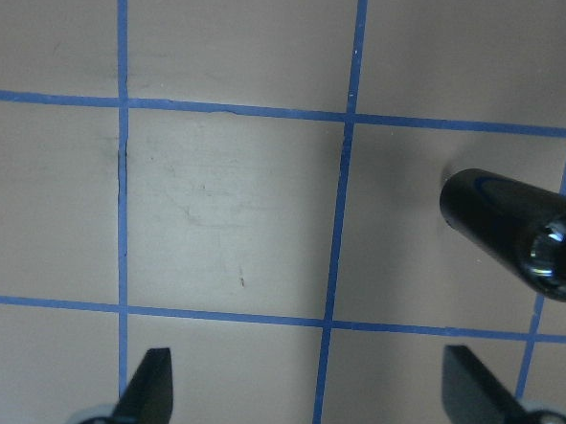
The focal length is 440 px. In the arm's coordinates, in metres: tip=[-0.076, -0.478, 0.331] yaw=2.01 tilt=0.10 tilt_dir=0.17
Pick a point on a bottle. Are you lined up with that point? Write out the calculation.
Bottle: pixel (521, 222)
Spot straight below the gripper: (288, 189)
Error right in the picture ≈ 0.162 m
Error up in the picture ≈ 0.007 m, ignoring height (the point only appears below the landing spot because of the viewpoint)
Picture right, in the arm's axes = (cos(yaw), sin(yaw)) = (cos(2.01), sin(2.01)) = (-0.425, 0.905)
Picture up, in the arm's axes = (-sin(yaw), cos(yaw)) = (-0.905, -0.425)
Move = error right · picture right + error up · picture up = 0.162 · (-0.425, 0.905) + 0.007 · (-0.905, -0.425) = (-0.075, 0.144) m
Target = tip + move = (-0.076, -0.478) + (-0.075, 0.144) = (-0.151, -0.334) m
Length of the move = √((-0.075)² + 0.144²) = 0.162 m
Lined up (within 0.02 m)? 0.162 ≥ 0.02, so no
